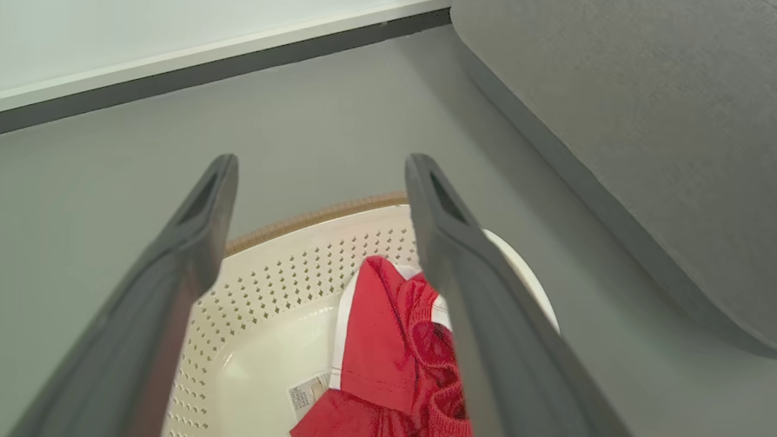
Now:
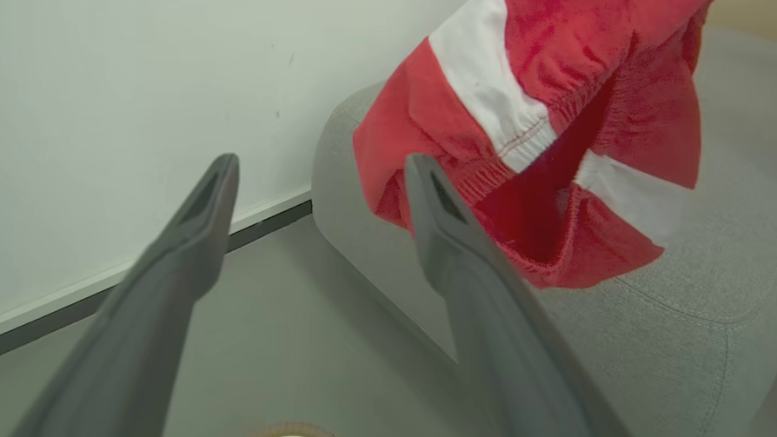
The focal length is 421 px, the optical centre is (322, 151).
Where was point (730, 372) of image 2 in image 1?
out of view
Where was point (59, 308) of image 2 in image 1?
[179, 74]
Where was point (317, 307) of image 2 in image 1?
[436, 118]
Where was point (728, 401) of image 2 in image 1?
out of view
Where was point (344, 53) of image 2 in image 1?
out of view
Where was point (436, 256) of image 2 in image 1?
on the gripper
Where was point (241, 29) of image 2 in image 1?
out of view
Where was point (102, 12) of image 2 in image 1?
out of view
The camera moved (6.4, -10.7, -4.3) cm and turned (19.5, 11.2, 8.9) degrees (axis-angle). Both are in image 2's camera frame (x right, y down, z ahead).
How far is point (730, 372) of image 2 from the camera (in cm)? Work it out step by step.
Same point in image 1: out of view, so can't triangulate
Depth ≈ 32.2 cm
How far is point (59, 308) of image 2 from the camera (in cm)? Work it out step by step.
Same point in image 1: (179, 74)
Lens distortion: too large to triangulate
Depth ≈ 63.5 cm
